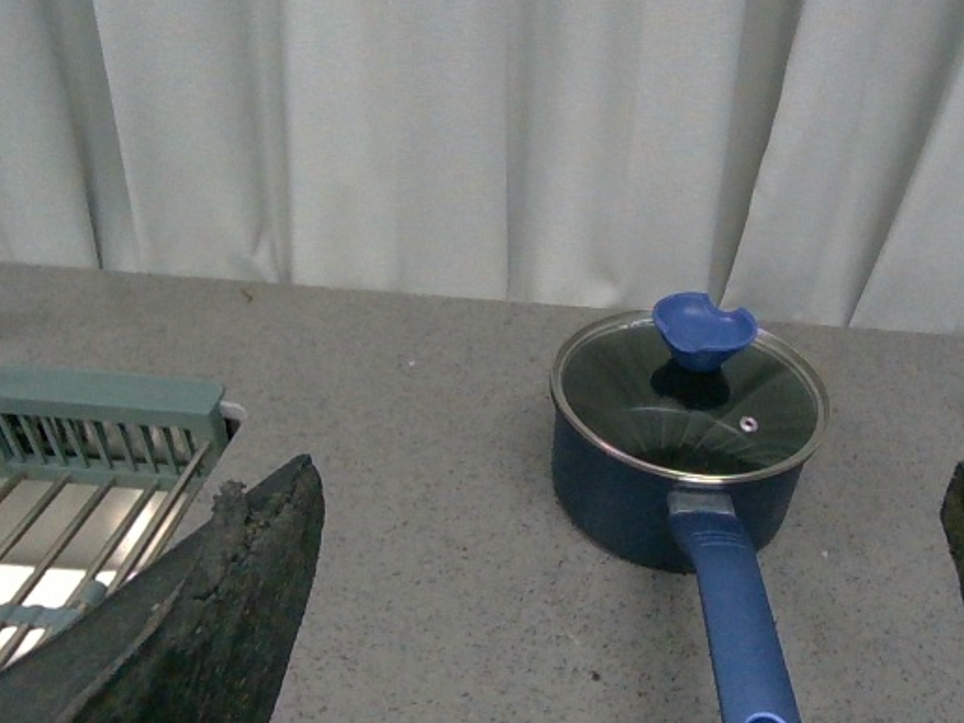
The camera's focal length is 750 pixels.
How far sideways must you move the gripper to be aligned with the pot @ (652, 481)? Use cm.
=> right 4.1 cm
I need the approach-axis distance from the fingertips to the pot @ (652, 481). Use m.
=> 0.235 m
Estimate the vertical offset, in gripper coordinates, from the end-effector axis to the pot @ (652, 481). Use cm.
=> down 19.8 cm
